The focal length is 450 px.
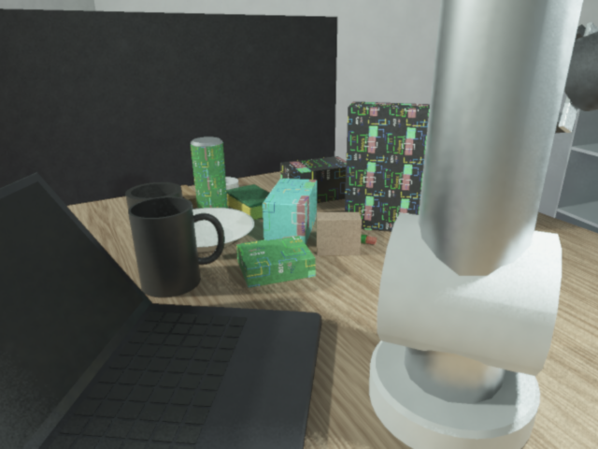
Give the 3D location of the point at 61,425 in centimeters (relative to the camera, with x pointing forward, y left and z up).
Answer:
(37.9, 19.3, -16.3)

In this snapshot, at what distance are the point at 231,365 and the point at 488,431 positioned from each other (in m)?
0.234

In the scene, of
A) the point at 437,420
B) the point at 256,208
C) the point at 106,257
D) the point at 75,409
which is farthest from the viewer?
the point at 256,208

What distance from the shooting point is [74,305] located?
45.1 centimetres

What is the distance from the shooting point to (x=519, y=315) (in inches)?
11.76

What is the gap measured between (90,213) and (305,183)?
39.5 cm

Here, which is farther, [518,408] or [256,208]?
[256,208]

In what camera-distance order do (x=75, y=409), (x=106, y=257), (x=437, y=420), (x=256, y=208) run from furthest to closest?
(x=256, y=208)
(x=106, y=257)
(x=75, y=409)
(x=437, y=420)

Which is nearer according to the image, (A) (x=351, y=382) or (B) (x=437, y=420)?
(B) (x=437, y=420)

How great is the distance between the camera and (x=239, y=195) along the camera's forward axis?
0.824 m

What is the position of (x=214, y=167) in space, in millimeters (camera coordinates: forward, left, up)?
(773, 142, 96)

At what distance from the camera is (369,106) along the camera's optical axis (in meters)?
0.686

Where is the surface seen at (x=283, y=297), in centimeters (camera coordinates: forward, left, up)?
(56.8, 1.9, -9.2)

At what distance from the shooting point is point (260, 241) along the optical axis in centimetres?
65.0

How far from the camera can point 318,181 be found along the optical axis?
854mm

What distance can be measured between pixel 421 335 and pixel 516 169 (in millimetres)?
137

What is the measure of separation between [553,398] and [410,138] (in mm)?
403

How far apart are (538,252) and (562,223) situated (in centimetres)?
54.6

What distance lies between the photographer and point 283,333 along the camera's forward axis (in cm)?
48.3

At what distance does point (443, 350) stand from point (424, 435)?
0.068 m

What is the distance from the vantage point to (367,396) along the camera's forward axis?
1.358ft

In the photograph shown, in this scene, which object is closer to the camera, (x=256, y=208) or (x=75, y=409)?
(x=75, y=409)

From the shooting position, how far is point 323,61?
129.6cm
